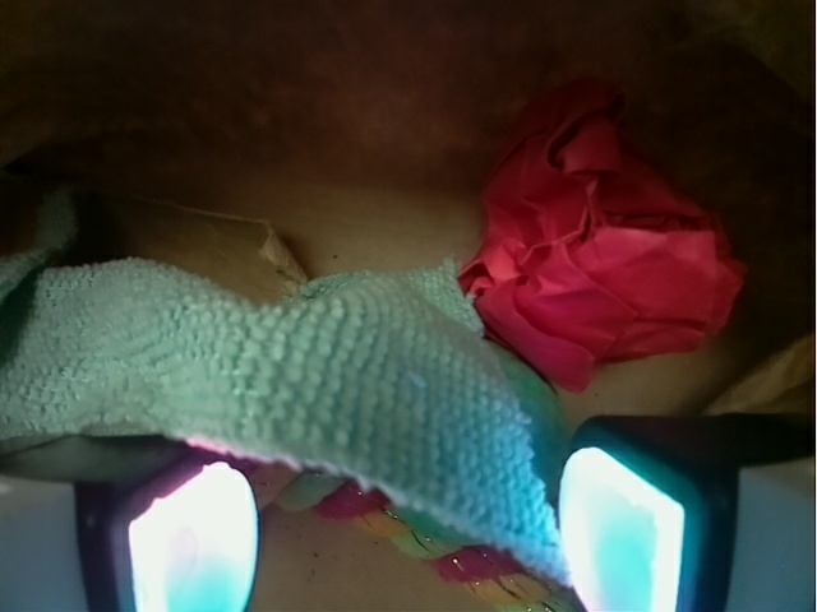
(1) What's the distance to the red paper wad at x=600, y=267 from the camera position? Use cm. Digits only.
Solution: 6.0
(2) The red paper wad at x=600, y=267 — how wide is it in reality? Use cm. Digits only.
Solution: 4.0
